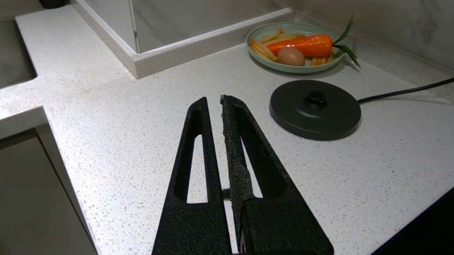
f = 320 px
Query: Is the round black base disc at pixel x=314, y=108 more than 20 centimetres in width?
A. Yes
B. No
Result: B
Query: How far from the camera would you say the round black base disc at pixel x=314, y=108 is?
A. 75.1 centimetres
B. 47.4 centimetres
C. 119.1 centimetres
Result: B
